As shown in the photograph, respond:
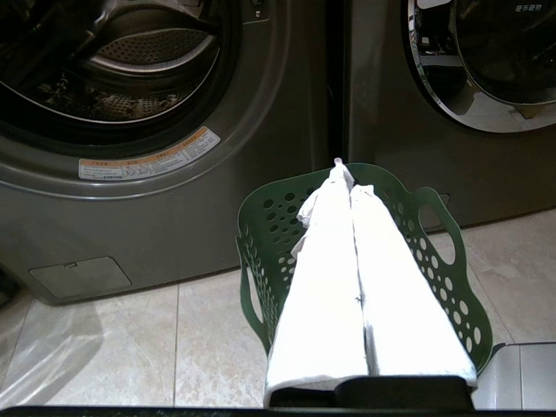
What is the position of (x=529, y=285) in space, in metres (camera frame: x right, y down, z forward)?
(0.562, 0.172, 0.780)

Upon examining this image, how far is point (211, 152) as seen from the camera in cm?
67.8

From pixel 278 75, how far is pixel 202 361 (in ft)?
1.85

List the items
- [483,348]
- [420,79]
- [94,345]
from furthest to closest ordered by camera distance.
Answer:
[94,345] → [420,79] → [483,348]

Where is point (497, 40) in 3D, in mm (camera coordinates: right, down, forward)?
(347, -267, 559)

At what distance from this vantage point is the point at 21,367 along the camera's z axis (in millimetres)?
801

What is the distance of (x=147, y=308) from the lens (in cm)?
86.4

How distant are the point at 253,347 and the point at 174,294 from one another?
236 mm

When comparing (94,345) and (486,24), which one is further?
(94,345)

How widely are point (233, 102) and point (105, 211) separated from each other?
30.4 cm

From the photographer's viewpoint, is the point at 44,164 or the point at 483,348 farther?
the point at 44,164

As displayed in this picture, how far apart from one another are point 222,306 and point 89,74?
0.69 meters

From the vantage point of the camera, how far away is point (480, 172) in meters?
0.76

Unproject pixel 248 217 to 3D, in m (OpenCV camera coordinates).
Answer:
(-0.047, 0.014, 0.627)

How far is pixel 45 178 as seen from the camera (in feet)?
2.14

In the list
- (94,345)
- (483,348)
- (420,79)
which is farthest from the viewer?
(94,345)

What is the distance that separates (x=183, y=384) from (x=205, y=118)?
50.2 cm

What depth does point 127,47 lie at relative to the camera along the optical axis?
1.01 metres

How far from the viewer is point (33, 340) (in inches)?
33.13

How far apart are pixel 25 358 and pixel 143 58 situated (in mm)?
754

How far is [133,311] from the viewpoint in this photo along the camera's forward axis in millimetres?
864

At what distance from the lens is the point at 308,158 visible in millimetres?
734
